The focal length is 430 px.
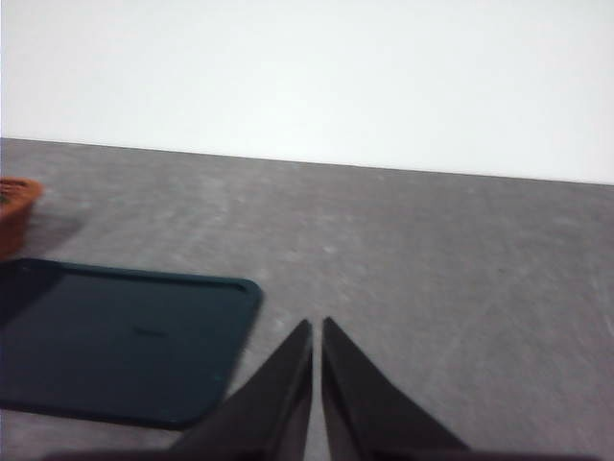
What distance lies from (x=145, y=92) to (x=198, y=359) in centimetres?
53.6

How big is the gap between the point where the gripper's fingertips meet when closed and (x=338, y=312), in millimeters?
276

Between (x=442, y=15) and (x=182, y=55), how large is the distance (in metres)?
0.392

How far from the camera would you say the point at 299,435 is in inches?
3.81

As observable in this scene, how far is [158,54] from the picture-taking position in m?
0.684

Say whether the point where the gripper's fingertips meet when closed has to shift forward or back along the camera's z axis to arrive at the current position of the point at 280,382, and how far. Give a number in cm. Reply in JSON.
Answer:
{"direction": "back", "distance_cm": 3.7}

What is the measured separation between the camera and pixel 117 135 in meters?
0.759

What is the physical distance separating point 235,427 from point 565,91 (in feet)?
2.326

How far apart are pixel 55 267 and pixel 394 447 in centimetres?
46.1

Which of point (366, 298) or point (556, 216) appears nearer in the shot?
point (366, 298)

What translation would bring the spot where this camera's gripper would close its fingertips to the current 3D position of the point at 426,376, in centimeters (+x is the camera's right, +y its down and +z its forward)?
(8.4, 8.3, 20.8)

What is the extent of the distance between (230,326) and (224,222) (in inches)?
7.79

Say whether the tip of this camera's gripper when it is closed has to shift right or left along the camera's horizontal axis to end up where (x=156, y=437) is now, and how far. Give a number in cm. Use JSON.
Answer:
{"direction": "left", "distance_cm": 10.3}

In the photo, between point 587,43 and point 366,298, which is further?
point 587,43

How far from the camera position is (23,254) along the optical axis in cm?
46.4

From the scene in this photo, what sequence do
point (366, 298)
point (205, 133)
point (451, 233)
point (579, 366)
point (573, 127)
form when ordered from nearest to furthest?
1. point (579, 366)
2. point (366, 298)
3. point (451, 233)
4. point (573, 127)
5. point (205, 133)

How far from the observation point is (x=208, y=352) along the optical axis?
1.120 feet

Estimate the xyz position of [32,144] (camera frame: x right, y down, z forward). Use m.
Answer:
(-0.500, -0.150, 0.769)

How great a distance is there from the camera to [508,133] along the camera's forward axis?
2.184 ft

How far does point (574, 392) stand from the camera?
0.323 m

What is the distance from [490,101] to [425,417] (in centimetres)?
66.1

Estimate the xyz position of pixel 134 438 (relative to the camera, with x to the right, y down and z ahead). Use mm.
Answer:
(-116, 135, 280)

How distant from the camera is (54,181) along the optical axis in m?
0.631

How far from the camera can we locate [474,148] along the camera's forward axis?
0.682m

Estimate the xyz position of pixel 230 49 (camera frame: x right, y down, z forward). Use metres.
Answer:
(-0.129, -0.275, 0.665)

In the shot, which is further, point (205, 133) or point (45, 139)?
point (45, 139)

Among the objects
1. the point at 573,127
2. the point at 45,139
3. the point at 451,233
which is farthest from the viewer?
the point at 45,139
